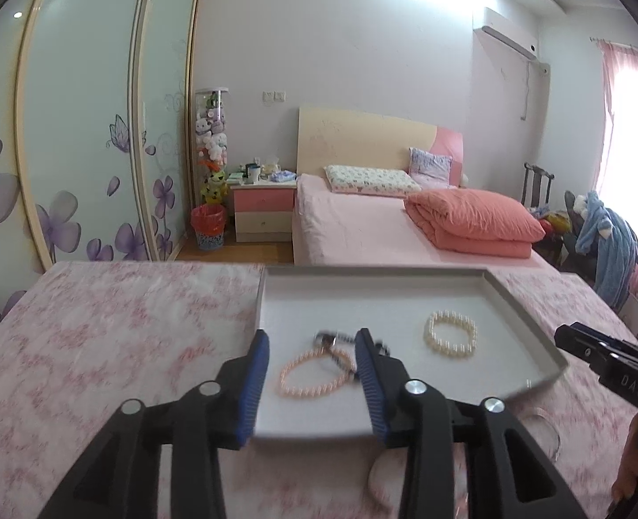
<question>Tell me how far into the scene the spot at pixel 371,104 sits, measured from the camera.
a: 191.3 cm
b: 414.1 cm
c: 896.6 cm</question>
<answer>a</answer>
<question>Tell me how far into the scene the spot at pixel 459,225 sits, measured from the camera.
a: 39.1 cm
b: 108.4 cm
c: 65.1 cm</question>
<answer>b</answer>
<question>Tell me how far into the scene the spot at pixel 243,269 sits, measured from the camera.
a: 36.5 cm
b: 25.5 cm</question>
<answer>a</answer>
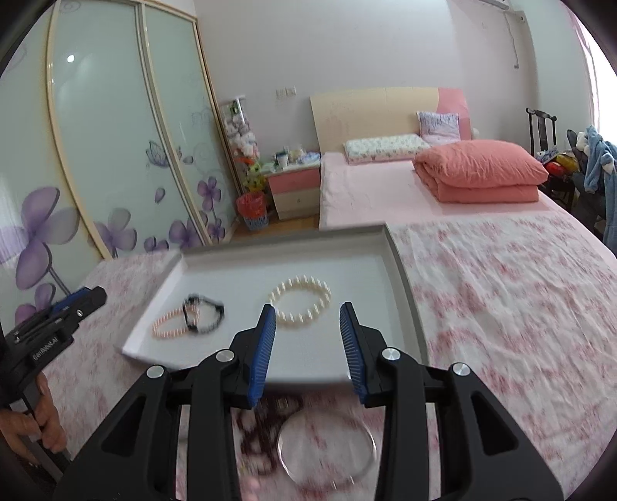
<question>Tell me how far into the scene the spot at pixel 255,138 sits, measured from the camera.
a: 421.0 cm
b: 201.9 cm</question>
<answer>b</answer>
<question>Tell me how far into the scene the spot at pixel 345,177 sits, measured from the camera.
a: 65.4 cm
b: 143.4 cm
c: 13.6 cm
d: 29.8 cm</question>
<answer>b</answer>
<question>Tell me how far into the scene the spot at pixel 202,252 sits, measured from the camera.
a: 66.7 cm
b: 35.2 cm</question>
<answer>b</answer>
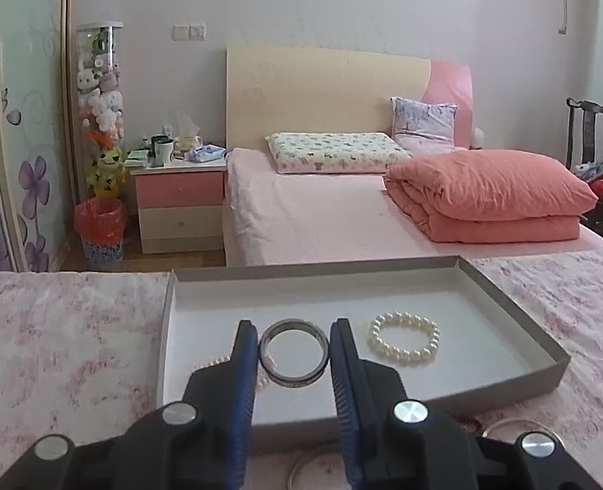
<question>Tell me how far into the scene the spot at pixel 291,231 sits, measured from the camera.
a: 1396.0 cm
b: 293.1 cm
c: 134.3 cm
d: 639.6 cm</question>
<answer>c</answer>
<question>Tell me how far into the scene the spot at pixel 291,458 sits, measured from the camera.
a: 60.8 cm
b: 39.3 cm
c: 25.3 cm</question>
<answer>c</answer>
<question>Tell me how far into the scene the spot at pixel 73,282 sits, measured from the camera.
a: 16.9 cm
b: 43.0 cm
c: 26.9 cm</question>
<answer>b</answer>
